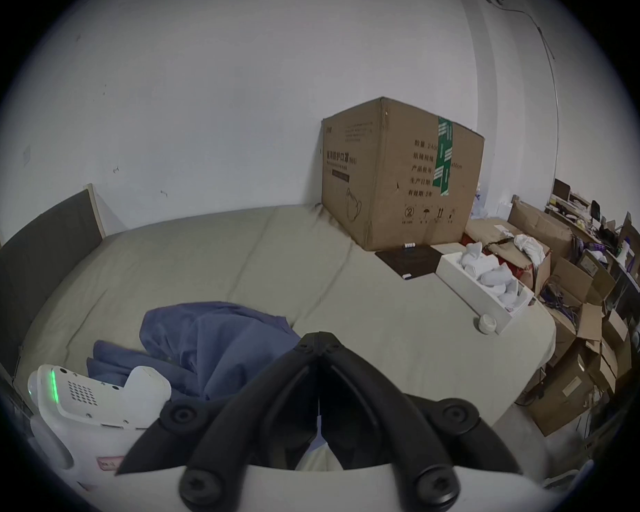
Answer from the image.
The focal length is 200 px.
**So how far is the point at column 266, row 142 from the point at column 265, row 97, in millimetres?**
259 millimetres.

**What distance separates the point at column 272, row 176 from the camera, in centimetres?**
100.6 centimetres.

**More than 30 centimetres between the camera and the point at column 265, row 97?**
Yes.

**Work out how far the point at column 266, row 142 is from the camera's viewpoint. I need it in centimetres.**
90.4 centimetres.

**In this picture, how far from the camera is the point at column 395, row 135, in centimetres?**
47.2 centimetres.

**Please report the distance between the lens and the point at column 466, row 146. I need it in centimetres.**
53.1 centimetres.

